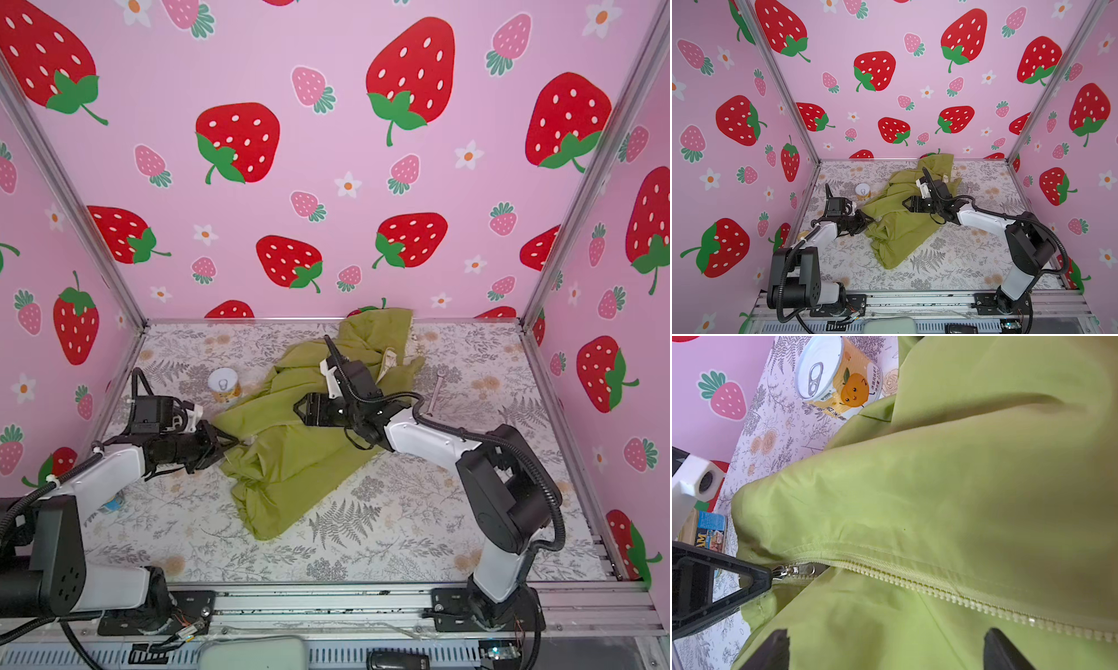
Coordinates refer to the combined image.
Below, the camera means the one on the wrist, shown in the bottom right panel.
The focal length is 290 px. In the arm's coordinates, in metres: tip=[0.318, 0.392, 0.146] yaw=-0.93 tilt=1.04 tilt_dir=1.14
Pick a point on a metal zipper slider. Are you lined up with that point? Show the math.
Metal zipper slider: pixel (796, 572)
Spot straight below the gripper: (974, 634)
Offset right in the image ≈ -0.146 m
Offset up in the image ≈ 0.038 m
Image right, in the arm's axes = (cos(yaw), sin(yaw)) = (cos(-0.93), sin(-0.93)) = (0.598, -0.802)
Image up, in the arm's axes = (-sin(yaw), cos(yaw)) = (0.802, 0.598)
Move = offset right · image right + offset up · image up = -0.146 · (0.598, -0.802) + 0.038 · (0.802, 0.598) = (-0.057, 0.140) m
New position = tip + move = (0.318, 0.392) + (-0.057, 0.140) = (0.261, 0.532) m
Distance to move = √((-0.057)² + 0.140²) = 0.151 m
Lined up (within 0.02 m)? 0.151 ≥ 0.02, so no
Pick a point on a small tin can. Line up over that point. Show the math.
Small tin can: pixel (834, 375)
Spot straight below the gripper: (974, 634)
Offset right in the image ≈ -0.105 m
Offset up in the image ≈ 0.203 m
Image right, in the arm's axes = (cos(yaw), sin(yaw)) = (cos(-0.93), sin(-0.93)) = (0.598, -0.802)
Image up, in the arm's axes = (-sin(yaw), cos(yaw)) = (0.802, 0.598)
Move = offset right · image right + offset up · image up = -0.105 · (0.598, -0.802) + 0.203 · (0.802, 0.598) = (0.100, 0.206) m
New position = tip + move = (0.318, 0.392) + (0.100, 0.206) = (0.418, 0.598) m
Distance to move = √(0.100² + 0.206²) = 0.229 m
Lined up already (within 0.02 m)? 0.229 ≥ 0.02, so no
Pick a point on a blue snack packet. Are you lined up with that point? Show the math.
Blue snack packet: pixel (706, 533)
Spot straight below the gripper: (974, 634)
Offset right in the image ≈ -0.423 m
Offset up in the image ≈ 0.115 m
Image right, in the arm's axes = (cos(yaw), sin(yaw)) = (cos(-0.93), sin(-0.93)) = (0.598, -0.802)
Image up, in the arm's axes = (-sin(yaw), cos(yaw)) = (0.802, 0.598)
Move = offset right · image right + offset up · image up = -0.423 · (0.598, -0.802) + 0.115 · (0.802, 0.598) = (-0.161, 0.408) m
New position = tip + move = (0.318, 0.392) + (-0.161, 0.408) = (0.157, 0.800) m
Distance to move = √((-0.161)² + 0.408²) = 0.439 m
Lined up (within 0.02 m)? 0.439 ≥ 0.02, so no
